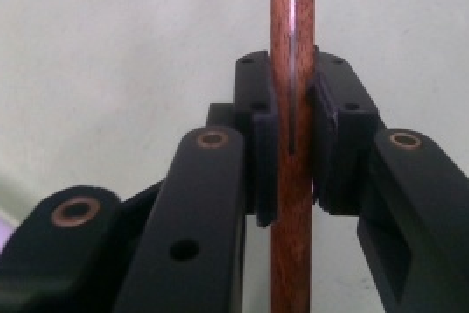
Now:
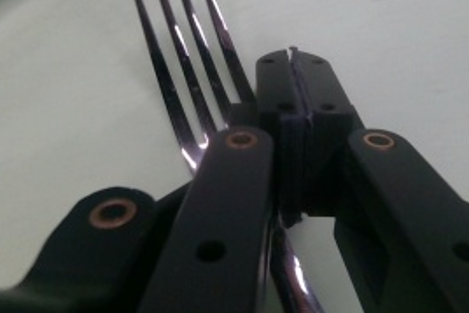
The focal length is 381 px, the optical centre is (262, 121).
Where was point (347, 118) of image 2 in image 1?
on the gripper
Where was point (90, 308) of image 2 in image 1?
on the gripper
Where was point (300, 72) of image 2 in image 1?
on the gripper
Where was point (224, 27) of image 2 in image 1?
out of view
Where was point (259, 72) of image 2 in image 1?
on the gripper
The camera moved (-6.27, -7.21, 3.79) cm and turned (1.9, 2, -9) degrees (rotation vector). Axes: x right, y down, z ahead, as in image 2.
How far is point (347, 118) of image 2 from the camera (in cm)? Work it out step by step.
Match in image 1: it moves with the camera, so can't triangulate
Depth by eye ~ 7.8 cm
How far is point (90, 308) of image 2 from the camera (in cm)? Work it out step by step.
Match in image 1: it moves with the camera, so can't triangulate
Depth by eye ~ 4.5 cm
